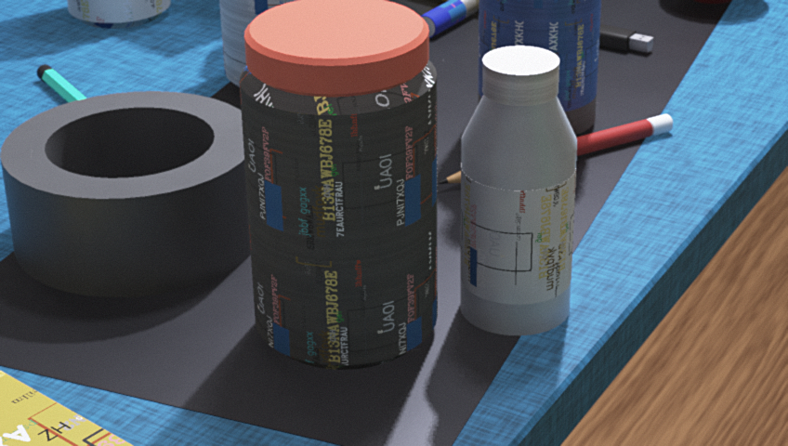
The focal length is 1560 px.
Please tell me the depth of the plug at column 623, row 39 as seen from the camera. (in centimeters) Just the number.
91.4
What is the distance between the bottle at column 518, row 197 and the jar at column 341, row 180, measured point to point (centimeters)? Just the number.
7.8
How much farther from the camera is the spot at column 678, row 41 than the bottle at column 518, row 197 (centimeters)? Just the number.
31.9
